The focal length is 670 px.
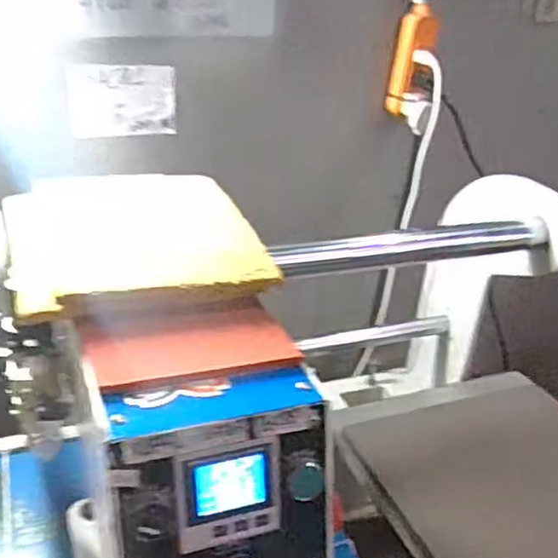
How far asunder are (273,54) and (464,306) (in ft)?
1.800

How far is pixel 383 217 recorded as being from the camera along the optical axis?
3.984ft

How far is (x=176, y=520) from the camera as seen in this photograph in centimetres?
43.5

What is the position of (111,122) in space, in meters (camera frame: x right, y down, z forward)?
(-0.250, -0.233, 1.006)

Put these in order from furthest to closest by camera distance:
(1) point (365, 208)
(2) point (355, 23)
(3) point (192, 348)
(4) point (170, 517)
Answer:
(1) point (365, 208)
(2) point (355, 23)
(3) point (192, 348)
(4) point (170, 517)

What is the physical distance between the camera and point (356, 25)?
1.092 metres

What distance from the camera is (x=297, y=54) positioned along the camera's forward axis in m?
1.084

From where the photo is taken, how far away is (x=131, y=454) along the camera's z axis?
418 mm

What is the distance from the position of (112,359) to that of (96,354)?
1.2 cm

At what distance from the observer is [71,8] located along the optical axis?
94.9cm

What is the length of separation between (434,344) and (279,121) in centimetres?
51.5

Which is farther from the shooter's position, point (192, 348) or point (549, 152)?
point (549, 152)

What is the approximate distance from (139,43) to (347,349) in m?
0.686

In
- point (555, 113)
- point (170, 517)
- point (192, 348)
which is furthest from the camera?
point (555, 113)

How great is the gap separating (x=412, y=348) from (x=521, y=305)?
75.3 cm

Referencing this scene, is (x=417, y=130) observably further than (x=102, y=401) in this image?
Yes

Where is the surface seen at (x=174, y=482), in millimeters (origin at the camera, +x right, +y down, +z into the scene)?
(-69, 133, 432)

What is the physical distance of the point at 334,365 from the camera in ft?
4.403

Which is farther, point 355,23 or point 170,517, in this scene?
point 355,23

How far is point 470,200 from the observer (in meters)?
1.152

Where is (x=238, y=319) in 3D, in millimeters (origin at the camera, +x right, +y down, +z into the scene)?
(-32, 33, 530)

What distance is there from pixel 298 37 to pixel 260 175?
224mm

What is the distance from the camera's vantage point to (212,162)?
1106mm
